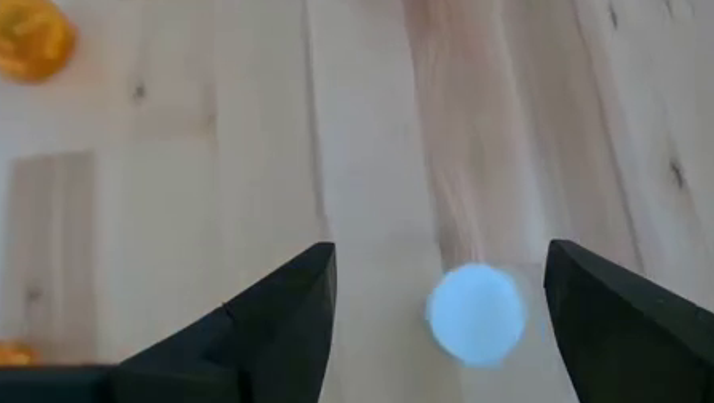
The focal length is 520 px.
Input: how much behind the point at x=400, y=354 is the point at x=35, y=93
In inches, please. Return JSON.
Output: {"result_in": 1.6}
Input: Looking at this photo, is the point at x=254, y=2 farther from the camera than the point at x=384, y=282? Return JSON.
Output: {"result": true}
Input: distance from camera to the point at x=513, y=115? In inches, please. Return JSON.
Output: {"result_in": 8.5}
Input: dist the point at x=513, y=115 to the point at x=254, y=2? In inches, please. Return JSON.
Output: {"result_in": 5.1}
Input: If you measured straight from the point at x=35, y=93 to the point at x=622, y=51 with a ruler, what would you get? In inches, please. Return JSON.
Output: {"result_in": 10.3}
